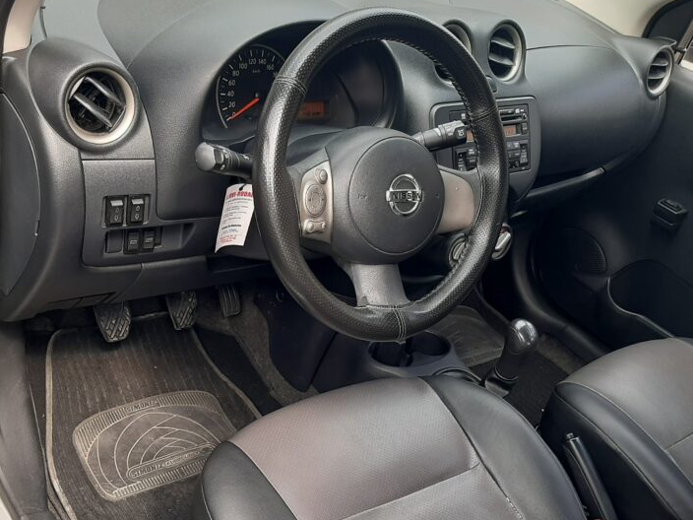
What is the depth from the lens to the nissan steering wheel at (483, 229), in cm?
93.5
